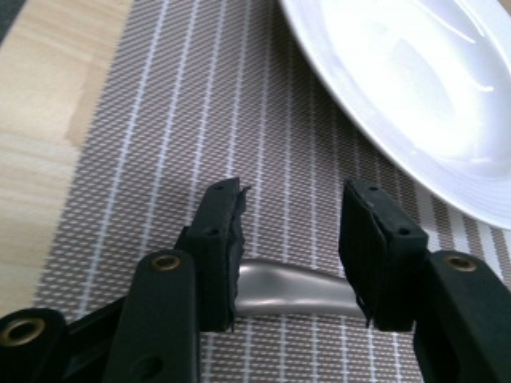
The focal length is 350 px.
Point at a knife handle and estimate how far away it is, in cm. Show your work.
Position in the image: (288, 291)
Endpoints: (299, 267), (299, 313)
Apparent size = 313 - 267 = 46 px
Real size ≈ 1.4 cm
Depth = focal length × real size / apparent size = 350 × 1.4 / 46 = 10.7 cm
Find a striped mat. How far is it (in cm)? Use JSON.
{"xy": [165, 144], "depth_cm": 12.7}
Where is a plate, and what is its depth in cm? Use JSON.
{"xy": [436, 88], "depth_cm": 22.2}
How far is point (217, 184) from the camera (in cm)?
9.7
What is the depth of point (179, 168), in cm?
12.6
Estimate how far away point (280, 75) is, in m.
0.168
